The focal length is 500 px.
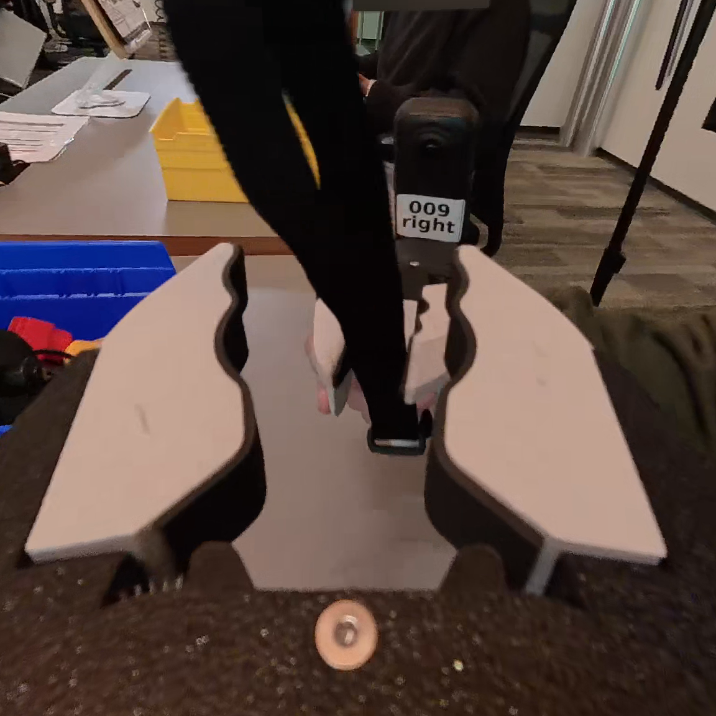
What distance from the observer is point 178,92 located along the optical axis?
119.4cm

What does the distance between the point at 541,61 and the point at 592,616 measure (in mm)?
1236

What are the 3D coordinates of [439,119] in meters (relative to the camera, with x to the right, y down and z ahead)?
(0.042, -0.126, 0.245)

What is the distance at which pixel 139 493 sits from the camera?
6.9cm

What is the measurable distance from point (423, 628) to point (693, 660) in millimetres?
28

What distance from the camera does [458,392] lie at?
83 mm

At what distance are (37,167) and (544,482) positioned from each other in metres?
0.913

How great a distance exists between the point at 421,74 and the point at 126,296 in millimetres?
741

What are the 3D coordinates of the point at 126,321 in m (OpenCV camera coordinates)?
(-0.045, -0.008, 0.096)

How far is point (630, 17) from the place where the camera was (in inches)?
118.40

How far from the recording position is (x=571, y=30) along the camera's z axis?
3.329m

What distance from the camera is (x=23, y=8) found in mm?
3657

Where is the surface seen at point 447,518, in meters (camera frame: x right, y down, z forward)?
(0.013, 0.023, 0.080)

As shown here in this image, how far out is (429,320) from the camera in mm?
208

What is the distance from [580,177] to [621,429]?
144.29 inches

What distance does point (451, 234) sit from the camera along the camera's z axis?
29.6 centimetres

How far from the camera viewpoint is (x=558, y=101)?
3.682 meters
